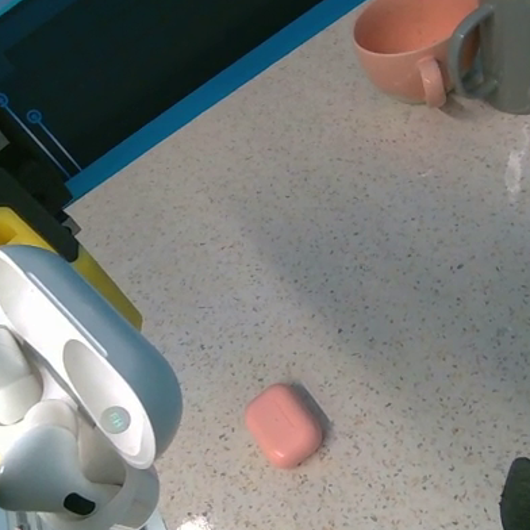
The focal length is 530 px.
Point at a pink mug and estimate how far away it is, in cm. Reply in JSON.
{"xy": [403, 31], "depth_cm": 52.9}
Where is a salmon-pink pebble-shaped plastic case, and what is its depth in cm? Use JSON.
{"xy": [285, 430], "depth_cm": 37.2}
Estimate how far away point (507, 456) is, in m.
0.33
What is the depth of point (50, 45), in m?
0.62
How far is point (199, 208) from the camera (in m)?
0.57
